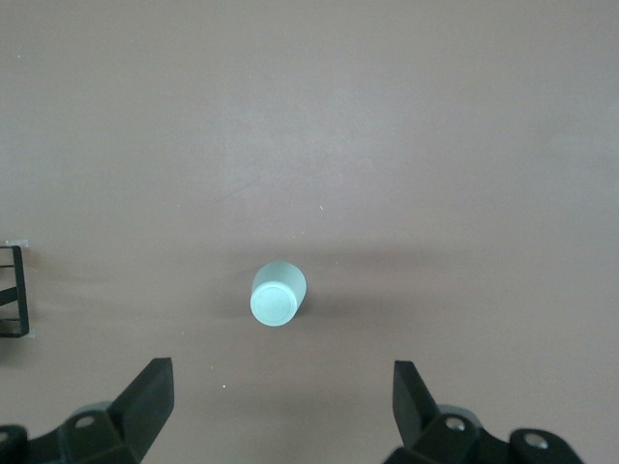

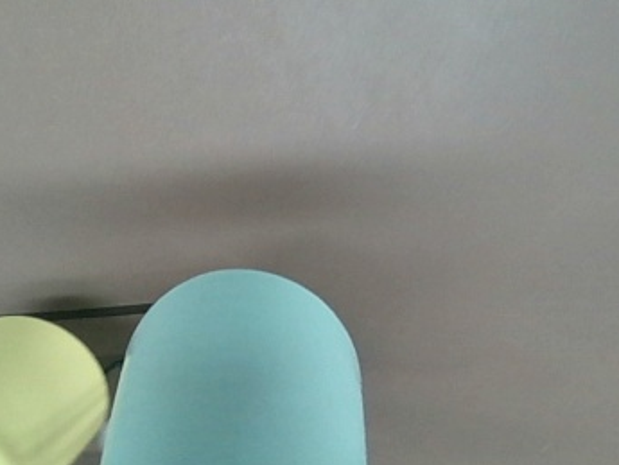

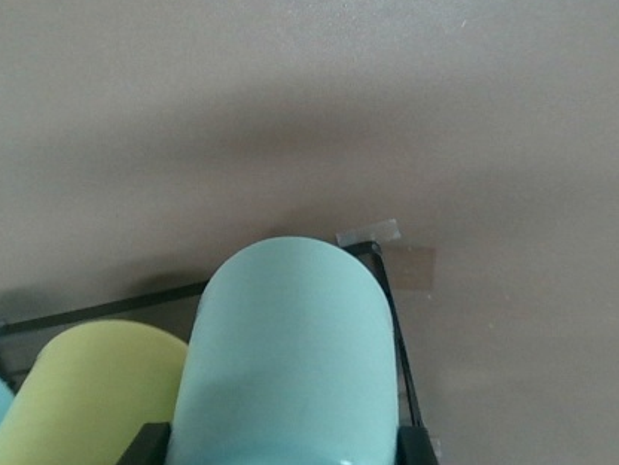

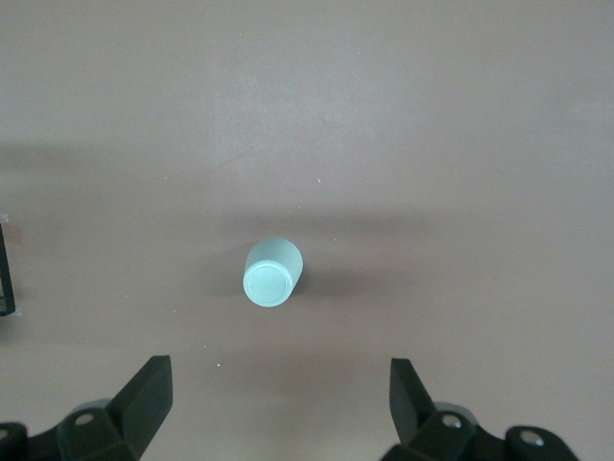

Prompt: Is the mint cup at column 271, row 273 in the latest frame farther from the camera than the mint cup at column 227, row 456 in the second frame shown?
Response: Yes

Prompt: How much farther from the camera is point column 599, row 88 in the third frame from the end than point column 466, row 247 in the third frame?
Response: 8.6 cm

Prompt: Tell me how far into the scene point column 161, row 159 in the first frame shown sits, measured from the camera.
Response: About 51.0 cm

